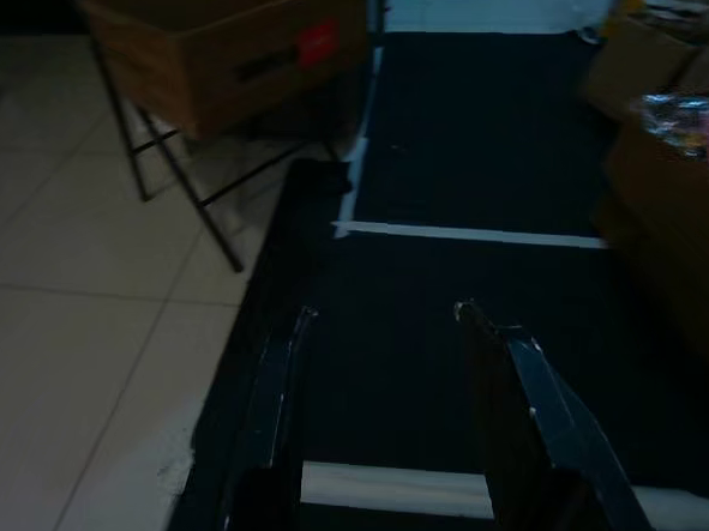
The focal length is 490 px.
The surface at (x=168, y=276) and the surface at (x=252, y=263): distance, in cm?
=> Roughly 18.9 centimetres in a straight line.
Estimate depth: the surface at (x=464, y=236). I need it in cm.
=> Roughly 110.8 centimetres from the viewpoint.
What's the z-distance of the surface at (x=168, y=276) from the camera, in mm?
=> 1091 millimetres or so.
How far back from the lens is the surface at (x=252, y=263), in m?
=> It's roughly 1.096 metres from the lens.
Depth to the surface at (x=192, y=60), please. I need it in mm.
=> Somewhere near 700 millimetres.
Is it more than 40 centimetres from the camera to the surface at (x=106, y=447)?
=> yes
